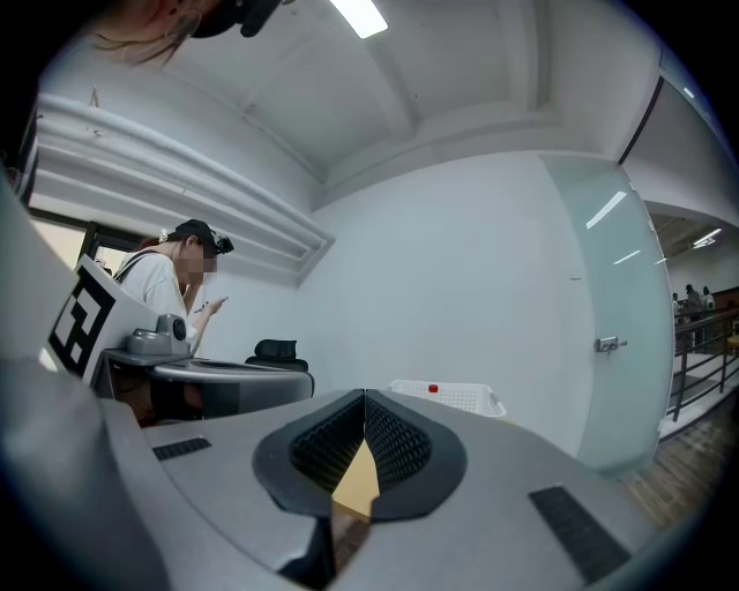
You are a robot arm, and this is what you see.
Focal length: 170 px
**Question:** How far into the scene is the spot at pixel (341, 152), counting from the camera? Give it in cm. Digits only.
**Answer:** 174.4

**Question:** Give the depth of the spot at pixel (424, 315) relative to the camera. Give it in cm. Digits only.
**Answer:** 113.4

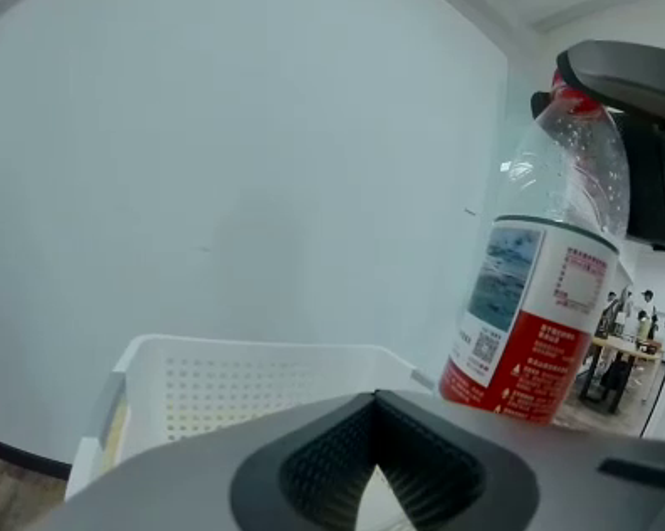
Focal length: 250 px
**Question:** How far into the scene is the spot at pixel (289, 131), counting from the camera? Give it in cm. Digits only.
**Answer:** 75.2

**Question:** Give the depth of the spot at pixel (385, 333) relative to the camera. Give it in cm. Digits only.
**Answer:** 99.6

